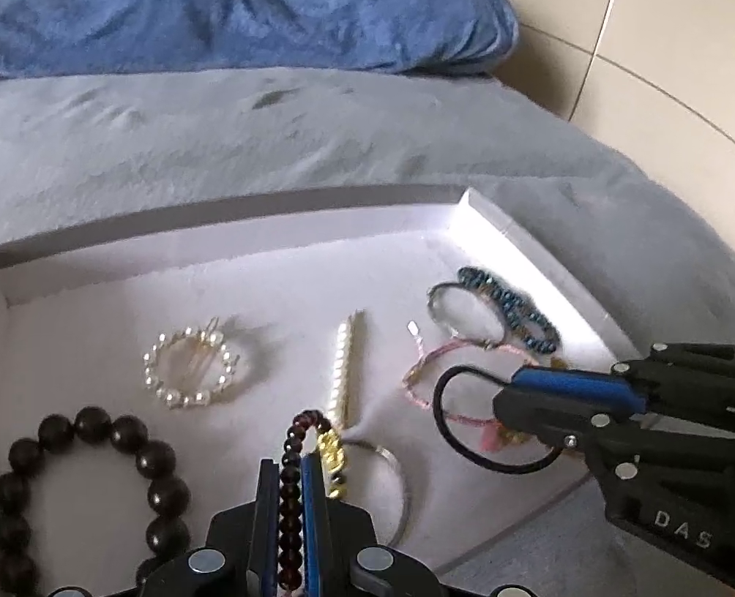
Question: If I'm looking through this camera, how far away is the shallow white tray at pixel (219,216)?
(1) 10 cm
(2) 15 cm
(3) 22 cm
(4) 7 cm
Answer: 3

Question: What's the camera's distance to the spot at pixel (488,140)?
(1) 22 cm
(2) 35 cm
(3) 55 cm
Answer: 3

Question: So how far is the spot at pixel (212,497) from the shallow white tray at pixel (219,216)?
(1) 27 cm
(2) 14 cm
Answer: 2

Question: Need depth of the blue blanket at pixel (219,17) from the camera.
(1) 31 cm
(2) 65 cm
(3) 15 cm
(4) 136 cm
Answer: 2

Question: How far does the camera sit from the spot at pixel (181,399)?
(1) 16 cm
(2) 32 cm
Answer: 1

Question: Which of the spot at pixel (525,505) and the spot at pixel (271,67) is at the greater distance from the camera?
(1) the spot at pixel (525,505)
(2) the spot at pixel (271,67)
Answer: 2

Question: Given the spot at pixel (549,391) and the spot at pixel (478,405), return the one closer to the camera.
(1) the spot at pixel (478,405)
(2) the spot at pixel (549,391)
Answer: 2

